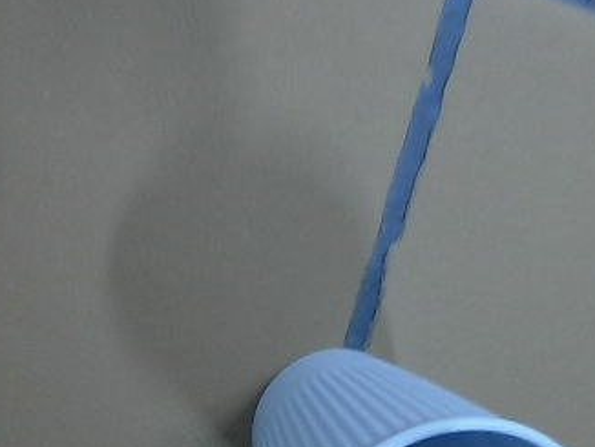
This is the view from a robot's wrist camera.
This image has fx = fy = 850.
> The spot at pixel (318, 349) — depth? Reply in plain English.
Its depth is about 11 inches.
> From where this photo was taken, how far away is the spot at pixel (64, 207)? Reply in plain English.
10 inches or so.
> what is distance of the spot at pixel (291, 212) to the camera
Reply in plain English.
Somewhere near 11 inches.
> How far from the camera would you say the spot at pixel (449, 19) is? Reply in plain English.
I'd say 11 inches.
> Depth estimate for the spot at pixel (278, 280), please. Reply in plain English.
Its depth is about 11 inches.
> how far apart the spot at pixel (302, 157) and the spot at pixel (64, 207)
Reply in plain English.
I'd say 3 inches.
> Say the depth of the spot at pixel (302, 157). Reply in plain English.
Close to 11 inches.
